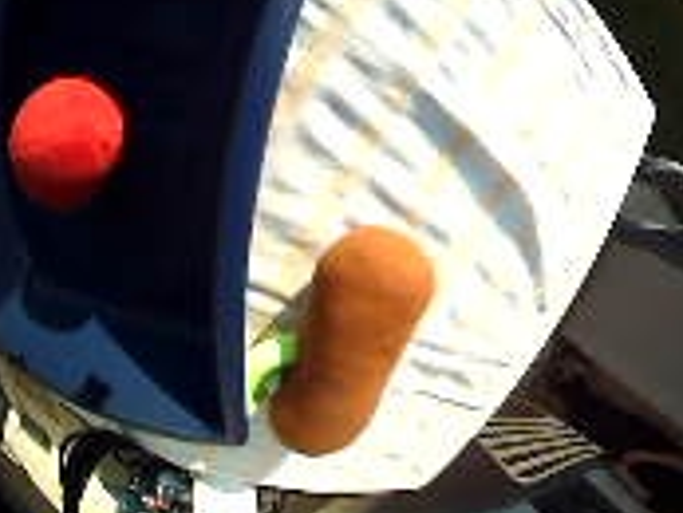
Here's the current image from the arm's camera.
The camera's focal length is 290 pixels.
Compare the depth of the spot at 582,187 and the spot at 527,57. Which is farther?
The spot at 582,187.
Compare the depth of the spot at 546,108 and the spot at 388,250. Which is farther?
The spot at 546,108.
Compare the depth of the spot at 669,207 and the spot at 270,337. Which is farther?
The spot at 669,207.
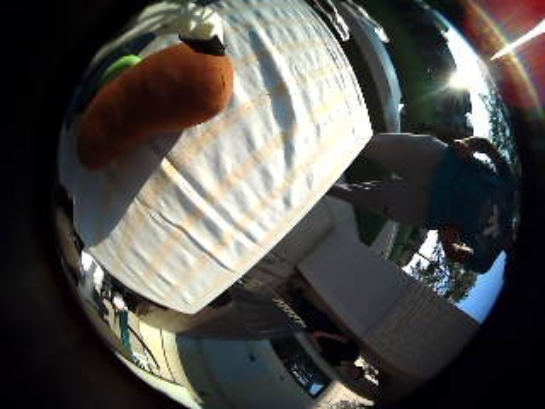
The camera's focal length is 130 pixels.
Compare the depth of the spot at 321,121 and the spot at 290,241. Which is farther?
The spot at 290,241.
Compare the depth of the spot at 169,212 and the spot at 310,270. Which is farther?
The spot at 310,270.
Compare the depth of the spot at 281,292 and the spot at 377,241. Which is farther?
The spot at 377,241.
